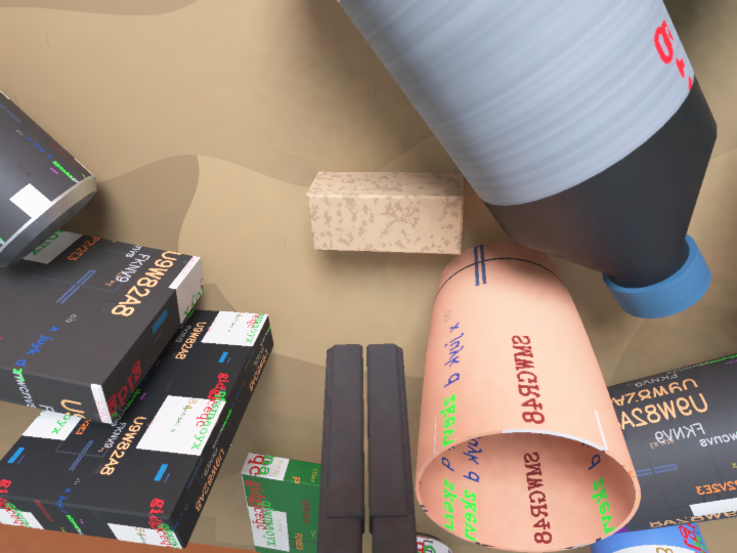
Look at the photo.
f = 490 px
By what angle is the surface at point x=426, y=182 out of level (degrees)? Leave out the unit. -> 90
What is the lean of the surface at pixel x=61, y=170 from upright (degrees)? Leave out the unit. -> 2
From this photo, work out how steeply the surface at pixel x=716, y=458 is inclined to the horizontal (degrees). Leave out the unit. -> 40
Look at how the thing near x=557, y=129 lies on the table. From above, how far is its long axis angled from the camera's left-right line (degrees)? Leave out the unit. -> 51
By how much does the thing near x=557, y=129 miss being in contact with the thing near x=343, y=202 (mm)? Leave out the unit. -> 9
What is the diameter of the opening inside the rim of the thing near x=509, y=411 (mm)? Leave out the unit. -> 60
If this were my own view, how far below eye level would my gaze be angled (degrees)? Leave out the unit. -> 54
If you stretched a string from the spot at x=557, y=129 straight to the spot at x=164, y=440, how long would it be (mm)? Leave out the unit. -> 175
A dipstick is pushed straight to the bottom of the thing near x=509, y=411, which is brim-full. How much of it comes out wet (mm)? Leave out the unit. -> 96
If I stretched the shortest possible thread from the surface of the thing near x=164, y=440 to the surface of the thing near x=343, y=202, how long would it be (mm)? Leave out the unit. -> 64
